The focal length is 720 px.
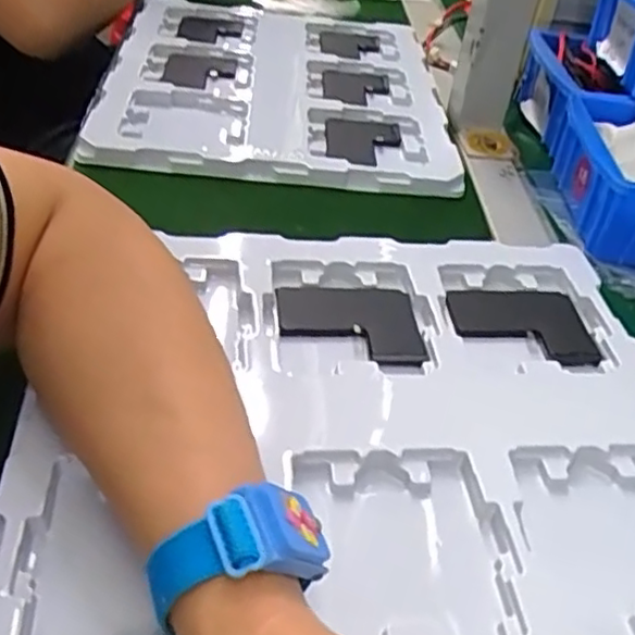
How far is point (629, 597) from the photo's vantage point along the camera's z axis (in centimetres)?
29.1

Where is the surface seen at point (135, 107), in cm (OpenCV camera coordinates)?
(-14.4, -16.6, 57.0)

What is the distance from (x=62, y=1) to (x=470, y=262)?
466 mm

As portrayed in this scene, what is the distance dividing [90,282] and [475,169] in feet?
1.26

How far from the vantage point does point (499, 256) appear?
451mm

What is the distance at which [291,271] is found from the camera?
1.389 feet

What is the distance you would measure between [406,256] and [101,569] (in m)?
0.26

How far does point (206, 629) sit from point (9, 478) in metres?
0.13

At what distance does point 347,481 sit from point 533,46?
1.477 feet

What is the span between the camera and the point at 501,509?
1.022 feet

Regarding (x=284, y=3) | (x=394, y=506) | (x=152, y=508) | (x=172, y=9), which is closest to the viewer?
(x=152, y=508)

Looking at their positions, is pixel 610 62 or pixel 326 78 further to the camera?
pixel 326 78

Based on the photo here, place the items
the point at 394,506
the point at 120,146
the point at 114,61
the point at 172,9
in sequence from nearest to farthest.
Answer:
1. the point at 394,506
2. the point at 120,146
3. the point at 114,61
4. the point at 172,9

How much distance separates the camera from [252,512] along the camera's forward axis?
0.731ft

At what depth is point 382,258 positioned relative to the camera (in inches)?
17.27

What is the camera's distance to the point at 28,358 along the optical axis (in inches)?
11.56

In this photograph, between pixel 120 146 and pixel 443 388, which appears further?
pixel 120 146

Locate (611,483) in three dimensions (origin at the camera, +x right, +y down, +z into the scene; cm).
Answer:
(13.8, 7.8, 33.9)

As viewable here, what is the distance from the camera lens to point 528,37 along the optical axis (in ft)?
1.96

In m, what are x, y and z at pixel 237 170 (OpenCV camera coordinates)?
(-0.056, -0.104, 0.510)

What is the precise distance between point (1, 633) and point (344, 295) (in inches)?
9.77

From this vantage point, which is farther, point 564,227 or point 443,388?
point 564,227

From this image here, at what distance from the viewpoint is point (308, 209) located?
532 mm
